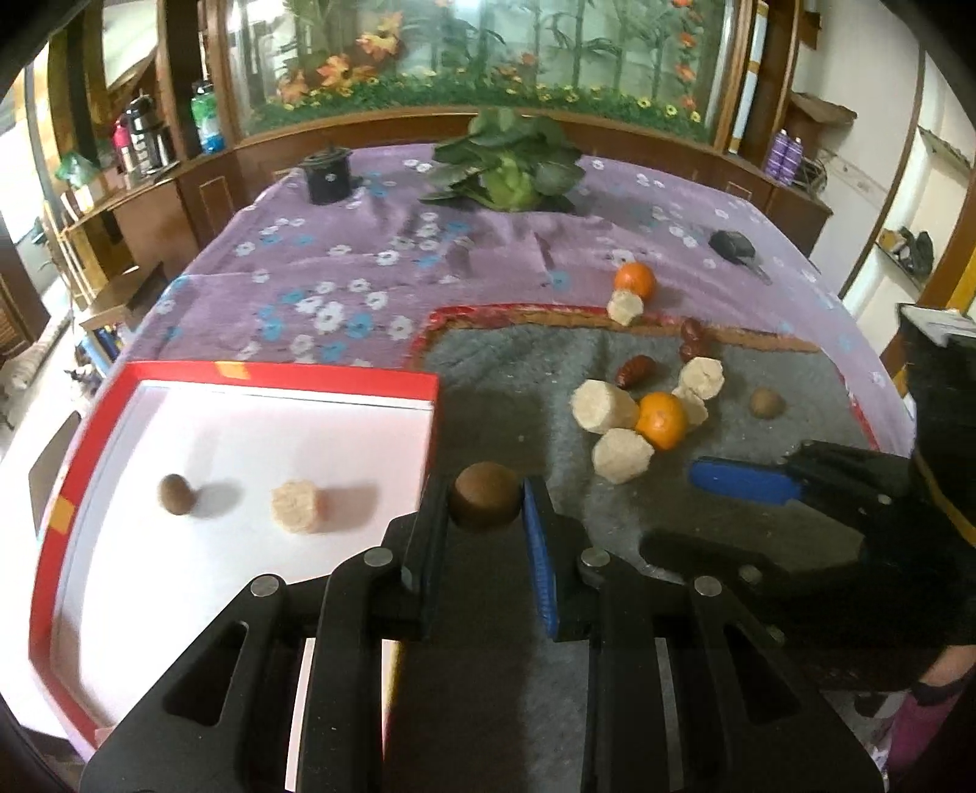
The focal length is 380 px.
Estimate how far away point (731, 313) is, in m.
0.281
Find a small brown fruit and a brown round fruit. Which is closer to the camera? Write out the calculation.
Small brown fruit: at (175, 493), depth ≈ 14.1 cm
Brown round fruit: at (485, 496), depth ≈ 11.0 cm
Depths: 11.0 < 14.1
Answer: brown round fruit
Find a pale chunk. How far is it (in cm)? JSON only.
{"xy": [626, 307], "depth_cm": 24.3}
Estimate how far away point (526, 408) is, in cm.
20.8
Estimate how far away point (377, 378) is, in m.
0.187
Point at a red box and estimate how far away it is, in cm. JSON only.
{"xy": [435, 421], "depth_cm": 17.1}
